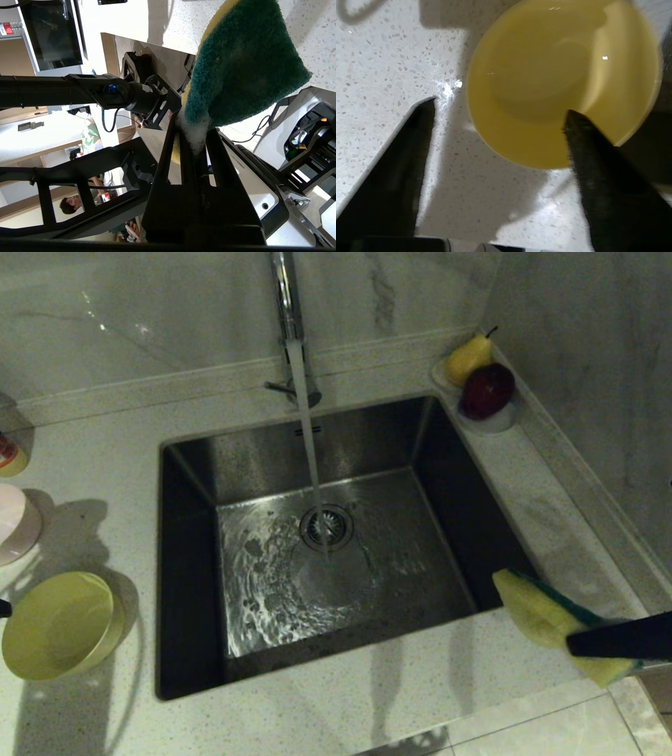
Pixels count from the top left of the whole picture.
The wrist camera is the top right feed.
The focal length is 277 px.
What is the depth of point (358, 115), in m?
0.239
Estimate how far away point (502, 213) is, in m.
0.296
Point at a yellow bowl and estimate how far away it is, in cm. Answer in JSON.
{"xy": [563, 73], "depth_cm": 21.6}
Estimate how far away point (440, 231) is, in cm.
30.6
